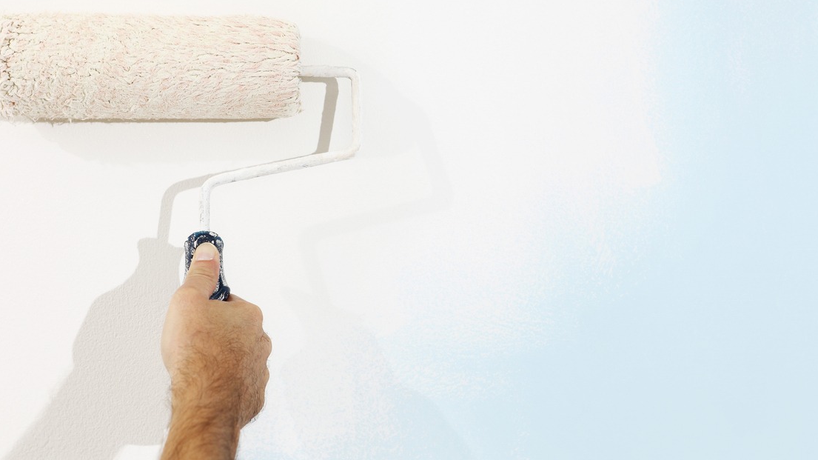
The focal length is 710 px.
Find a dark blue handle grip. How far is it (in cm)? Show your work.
Pixel: (220, 245)
Opposite edges: (197, 232), (226, 298)
Apparent size = sqrt((226 - 197)**2 + (298 - 232)**2) = 72 px
Actual size ~ 5.8 cm
Distance from the camera = focal length * actual size / apparent size = 710 * 5.8 / 72 = 57.2 cm
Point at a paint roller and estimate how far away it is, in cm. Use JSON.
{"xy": [159, 79], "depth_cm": 54.5}
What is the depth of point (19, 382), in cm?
59.7
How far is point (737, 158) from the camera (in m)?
0.681
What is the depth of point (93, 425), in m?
0.607
